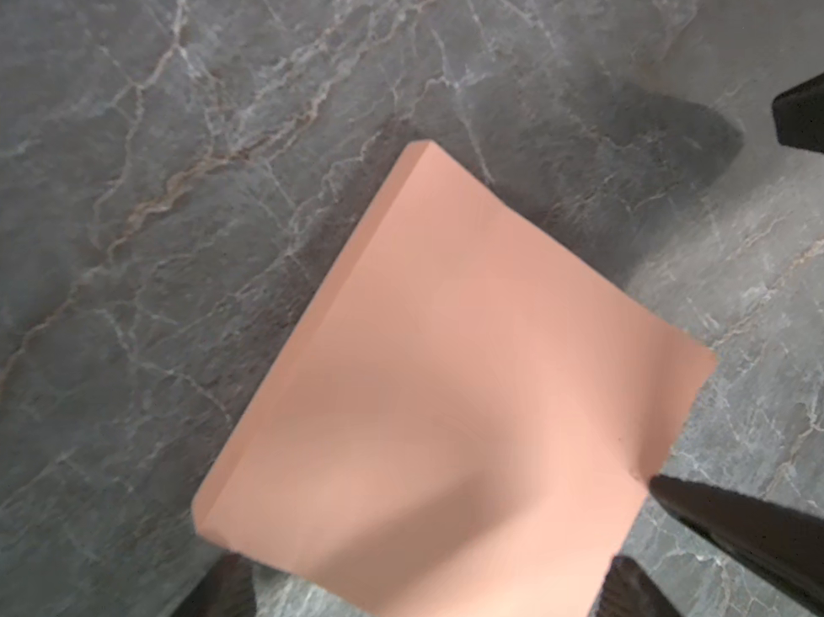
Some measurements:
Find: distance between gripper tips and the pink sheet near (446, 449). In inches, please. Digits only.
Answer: 0.9
